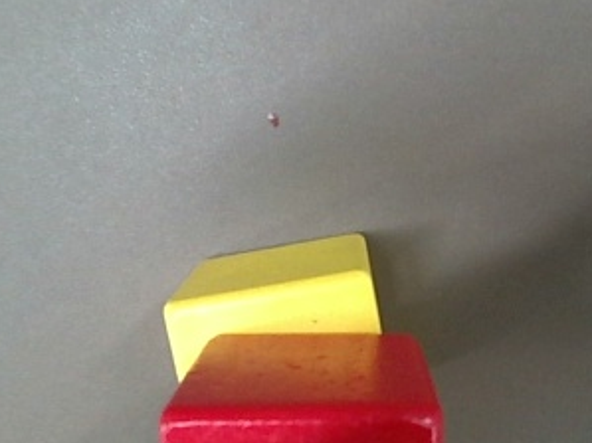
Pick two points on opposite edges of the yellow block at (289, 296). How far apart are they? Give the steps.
Real size ≈ 5.1 cm
Edge pixels: (167, 325), (372, 278)
Apparent size = √((372 - 167)² + (325 - 278)²) = 210 px
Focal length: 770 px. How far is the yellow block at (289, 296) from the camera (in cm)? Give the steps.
Distance = focal length · real size / apparent size = 770 · 5.1 / 210 = 18.7 cm
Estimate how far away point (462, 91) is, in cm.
21.7
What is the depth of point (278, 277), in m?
0.193
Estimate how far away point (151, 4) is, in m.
0.210
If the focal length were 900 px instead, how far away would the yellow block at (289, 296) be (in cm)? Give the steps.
Distance = focal length · real size / apparent size = 900 · 5.1 / 210 = 21.9 cm
